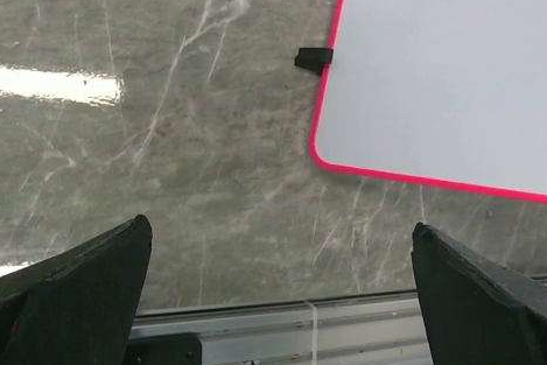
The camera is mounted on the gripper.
Query: Tell me the sideways distance I'd have to cover to line up with the whiteboard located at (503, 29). (in inches) Round it.
Result: About 6 in right, I think.
Query: Tell me whether the jaws would still fall short of the whiteboard once pushed 6 in along their axis. Reply YES or NO.
Result: YES
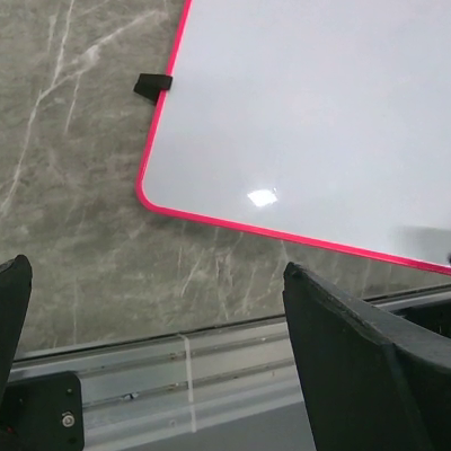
Query: Tell me the sideways distance I'd have to cover to line up with the whiteboard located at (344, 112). (in inches) Round it.
Result: About 6 in right, I think.
Query: Tell me whether the jaws would still fall short of the whiteboard once pushed 5 in along their axis. Reply YES or NO.
Result: YES
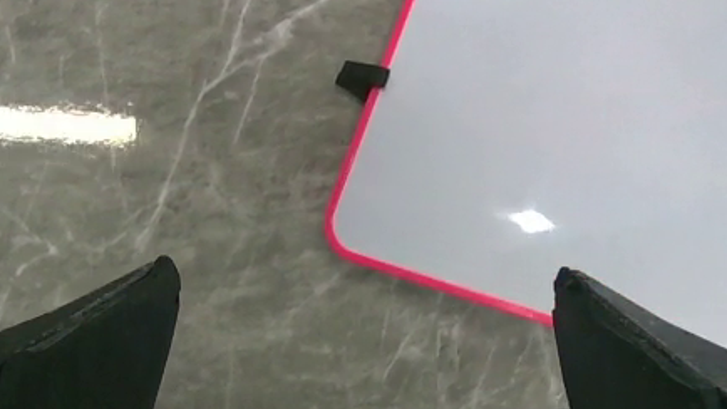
Query: Tell me the sideways distance I'd have to cover to line up with the whiteboard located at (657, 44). (in inches) Round it.
Result: About 6 in right, I think.
Query: Tell me whether the jaws would still fall short of the whiteboard once pushed 24 in along their axis. Reply YES or NO.
Result: NO
